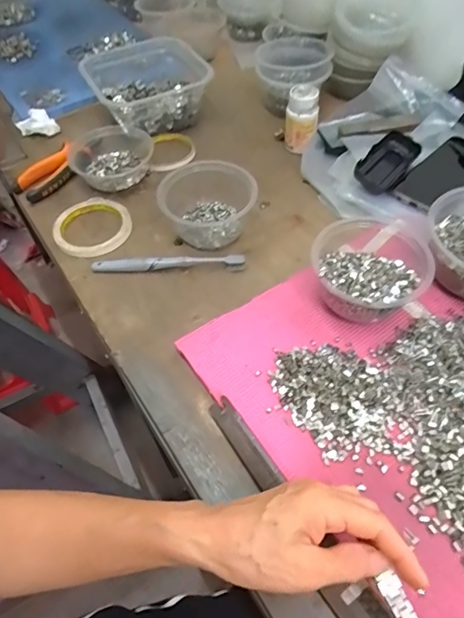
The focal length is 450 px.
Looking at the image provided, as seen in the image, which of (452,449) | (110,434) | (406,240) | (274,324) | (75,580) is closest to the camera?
(75,580)

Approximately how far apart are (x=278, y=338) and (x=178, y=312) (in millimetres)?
117

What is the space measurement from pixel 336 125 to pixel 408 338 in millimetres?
379

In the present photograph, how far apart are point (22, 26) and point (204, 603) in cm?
103.9

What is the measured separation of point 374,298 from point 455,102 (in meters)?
0.428

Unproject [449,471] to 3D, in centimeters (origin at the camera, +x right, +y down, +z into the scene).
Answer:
(17.9, 13.3, 36.7)

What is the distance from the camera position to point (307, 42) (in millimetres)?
717

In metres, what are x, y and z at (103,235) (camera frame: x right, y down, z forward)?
(-0.163, -0.093, 0.568)

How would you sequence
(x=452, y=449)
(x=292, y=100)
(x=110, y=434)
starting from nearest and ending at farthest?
(x=452, y=449) → (x=292, y=100) → (x=110, y=434)

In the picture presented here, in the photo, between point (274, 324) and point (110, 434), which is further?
point (110, 434)

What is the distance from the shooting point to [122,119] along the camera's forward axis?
665 mm

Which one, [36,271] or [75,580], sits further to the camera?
[36,271]

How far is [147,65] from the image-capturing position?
0.757m

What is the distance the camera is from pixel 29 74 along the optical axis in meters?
0.812

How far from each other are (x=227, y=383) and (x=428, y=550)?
211mm

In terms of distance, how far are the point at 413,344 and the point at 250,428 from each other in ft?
0.591

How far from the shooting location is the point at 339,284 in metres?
0.427

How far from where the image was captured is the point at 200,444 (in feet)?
1.346

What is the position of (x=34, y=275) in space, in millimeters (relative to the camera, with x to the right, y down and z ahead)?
(-614, -103, 1392)

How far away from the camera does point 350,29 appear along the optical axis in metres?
0.650

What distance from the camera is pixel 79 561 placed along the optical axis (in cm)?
30.4

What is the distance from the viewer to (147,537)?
0.289 meters

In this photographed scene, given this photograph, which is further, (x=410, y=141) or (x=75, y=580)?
(x=410, y=141)
